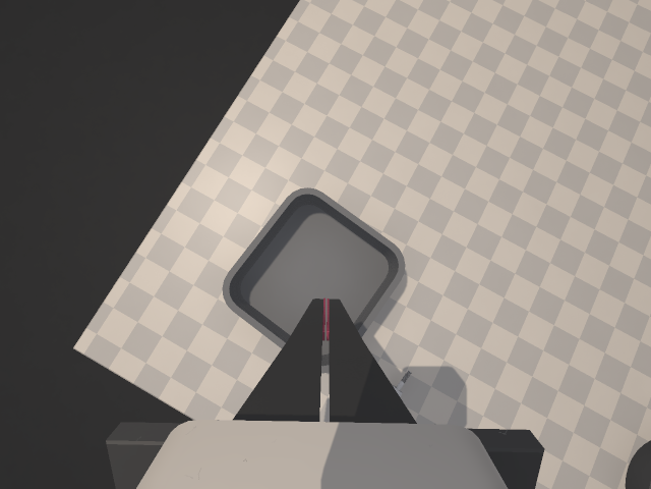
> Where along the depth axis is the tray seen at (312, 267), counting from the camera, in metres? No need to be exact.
0.26 metres from the camera.
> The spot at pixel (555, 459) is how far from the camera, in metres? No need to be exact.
0.24 metres, roughly.
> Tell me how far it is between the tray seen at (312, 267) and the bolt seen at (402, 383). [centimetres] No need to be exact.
Approximately 13 centimetres.
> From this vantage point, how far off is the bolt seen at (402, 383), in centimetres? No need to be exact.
24 centimetres, roughly.
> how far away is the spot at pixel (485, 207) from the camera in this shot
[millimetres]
Looks like 273 millimetres.
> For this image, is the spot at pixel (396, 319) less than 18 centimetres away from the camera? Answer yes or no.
no
